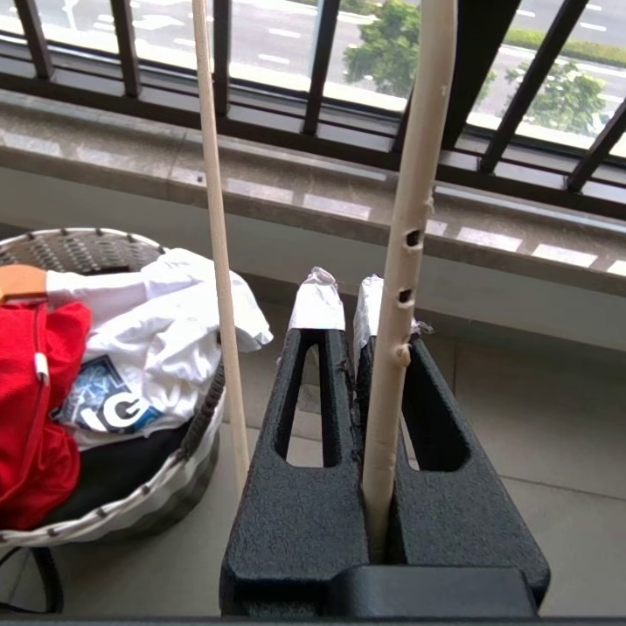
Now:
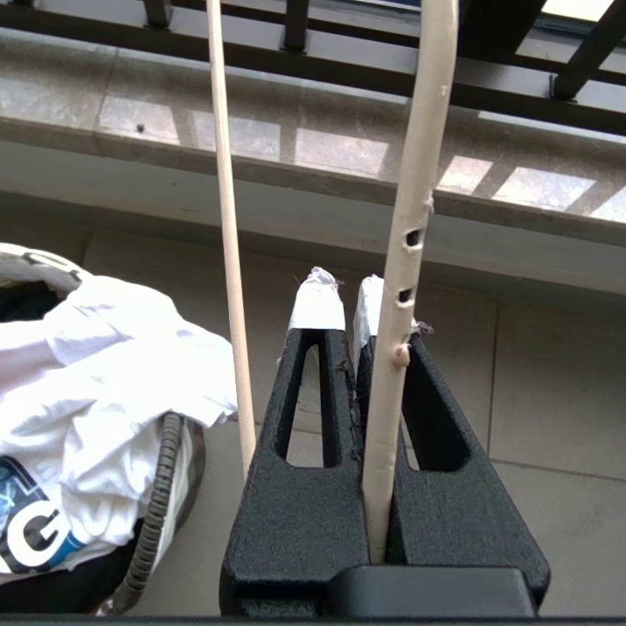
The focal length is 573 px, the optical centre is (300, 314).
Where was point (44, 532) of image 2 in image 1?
[128, 410]
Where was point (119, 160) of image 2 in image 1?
[179, 203]
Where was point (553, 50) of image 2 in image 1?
[476, 146]
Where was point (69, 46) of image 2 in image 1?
[154, 129]
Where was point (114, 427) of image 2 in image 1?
[190, 331]
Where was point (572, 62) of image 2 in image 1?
[487, 152]
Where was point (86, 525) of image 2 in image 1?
[162, 400]
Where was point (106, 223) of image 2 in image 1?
hidden
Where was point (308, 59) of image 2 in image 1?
[318, 139]
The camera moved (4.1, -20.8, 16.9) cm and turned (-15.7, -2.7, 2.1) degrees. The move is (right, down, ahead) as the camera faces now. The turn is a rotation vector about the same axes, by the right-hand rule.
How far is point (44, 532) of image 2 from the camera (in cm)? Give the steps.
In image 1: (128, 410)
Lens distortion: small
Without the rotation = (128, 410) rotated by (15.7, 2.7, -2.1) degrees = (159, 257)
Shift in y = 257 - 532 = -275 px
Pixels from centre = 257 - 314 = -57 px
Depth = (focal length * move down - pixels from centre * move ahead) / shift = (573 * (-20.8) - (-57) * 16.9) / (-275) = (-11918.4 - (-963.3)) / (-275) = -10955.1 / (-275) = 39.8 cm
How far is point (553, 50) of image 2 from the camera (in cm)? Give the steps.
In image 1: (476, 146)
Lens distortion: small
Without the rotation = (476, 146) rotated by (15.7, 2.7, -2.1) degrees = (522, -58)
Shift in y = -58 - 50 = -108 px
Pixels from centre = -58 - 314 = -372 px
Depth = (focal length * move down - pixels from centre * move ahead) / shift = (573 * (-20.8) - (-372) * 16.9) / (-108) = (-11918.4 - (-6286.8)) / (-108) = -5631.6 / (-108) = 52.1 cm
